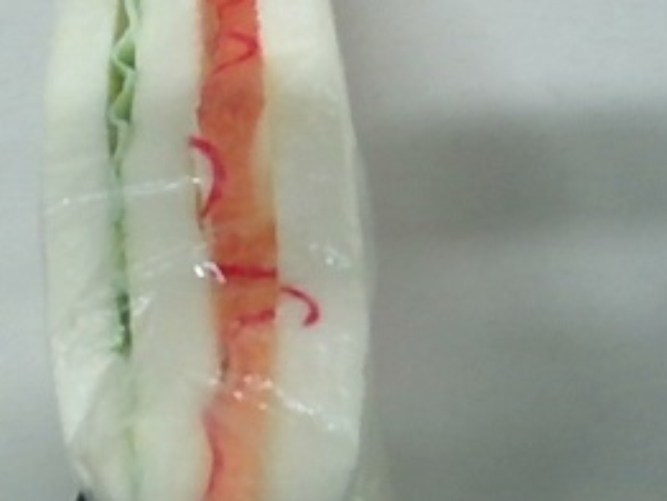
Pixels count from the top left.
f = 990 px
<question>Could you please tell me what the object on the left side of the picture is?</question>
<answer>It is a white-bread sandwich in clear plastic wrap, with green and orange-red fillings.</answer>
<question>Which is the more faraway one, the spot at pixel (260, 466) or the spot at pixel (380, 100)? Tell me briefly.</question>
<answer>That would be the spot at pixel (380, 100).</answer>
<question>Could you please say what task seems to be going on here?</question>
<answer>The camera is close to a wrapped sandwich, possibly to pick it up or handle it, but the exact task isn't clear.</answer>
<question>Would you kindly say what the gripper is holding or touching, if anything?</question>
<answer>Can't tell; no gripper is clearly visible</answer>
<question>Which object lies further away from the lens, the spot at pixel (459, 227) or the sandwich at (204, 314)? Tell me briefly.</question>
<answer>the spot at pixel (459, 227)</answer>
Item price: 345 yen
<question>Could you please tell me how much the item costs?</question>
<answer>345 yen</answer>
